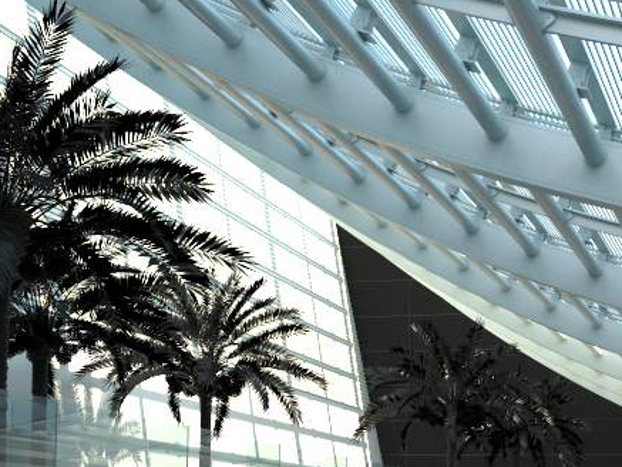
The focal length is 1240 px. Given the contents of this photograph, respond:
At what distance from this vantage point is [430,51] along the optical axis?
977 cm

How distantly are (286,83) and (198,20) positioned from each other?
3.86ft

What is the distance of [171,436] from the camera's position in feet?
48.9

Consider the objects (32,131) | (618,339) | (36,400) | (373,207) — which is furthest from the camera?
(618,339)

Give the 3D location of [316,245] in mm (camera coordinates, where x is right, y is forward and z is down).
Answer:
(205, 43278, 449)

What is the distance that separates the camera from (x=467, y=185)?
47.0 ft

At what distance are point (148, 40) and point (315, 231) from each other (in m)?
30.4

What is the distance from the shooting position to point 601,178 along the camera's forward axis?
11.2m

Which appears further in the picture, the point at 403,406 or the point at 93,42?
the point at 403,406

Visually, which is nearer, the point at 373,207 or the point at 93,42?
the point at 373,207

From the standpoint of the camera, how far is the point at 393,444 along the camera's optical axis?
43415 mm

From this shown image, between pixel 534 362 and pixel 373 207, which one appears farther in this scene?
pixel 534 362

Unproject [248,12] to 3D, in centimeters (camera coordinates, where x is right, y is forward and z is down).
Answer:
(-49, 1104, -178)

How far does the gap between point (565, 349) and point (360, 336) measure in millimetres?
16158

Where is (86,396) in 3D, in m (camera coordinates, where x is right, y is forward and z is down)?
(-4.63, 26.10, 3.37)

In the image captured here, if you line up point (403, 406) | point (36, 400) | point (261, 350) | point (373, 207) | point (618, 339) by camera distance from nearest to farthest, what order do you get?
point (36, 400), point (373, 207), point (618, 339), point (261, 350), point (403, 406)

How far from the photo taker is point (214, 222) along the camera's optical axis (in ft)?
116

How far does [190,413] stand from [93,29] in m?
11.9

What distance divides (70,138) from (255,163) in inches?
516

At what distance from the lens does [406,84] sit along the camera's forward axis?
12179 millimetres

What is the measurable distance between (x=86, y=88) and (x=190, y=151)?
20285 millimetres

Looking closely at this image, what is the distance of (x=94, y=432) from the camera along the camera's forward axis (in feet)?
43.8

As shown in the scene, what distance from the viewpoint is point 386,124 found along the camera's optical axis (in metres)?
12.1
